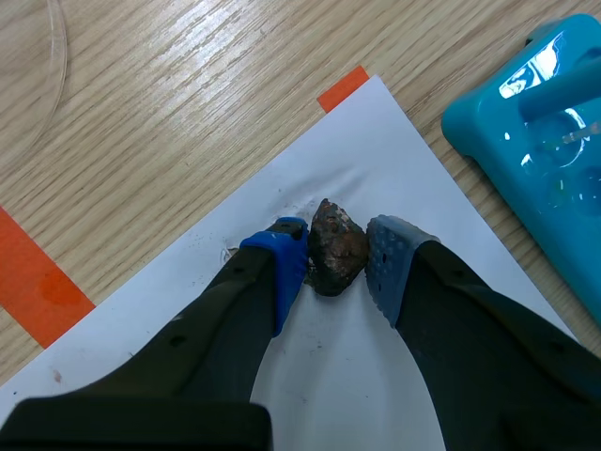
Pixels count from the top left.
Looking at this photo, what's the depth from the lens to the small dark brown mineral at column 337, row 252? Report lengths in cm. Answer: around 10.4 cm
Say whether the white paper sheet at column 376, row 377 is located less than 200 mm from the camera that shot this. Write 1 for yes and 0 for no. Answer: 1
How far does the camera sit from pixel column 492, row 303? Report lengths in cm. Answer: around 8.1 cm
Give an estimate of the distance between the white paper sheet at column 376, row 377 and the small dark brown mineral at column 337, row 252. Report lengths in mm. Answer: around 51 mm
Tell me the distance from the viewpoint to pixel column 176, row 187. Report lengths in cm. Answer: around 11.6 cm
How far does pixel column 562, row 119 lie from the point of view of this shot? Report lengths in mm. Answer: around 117 mm
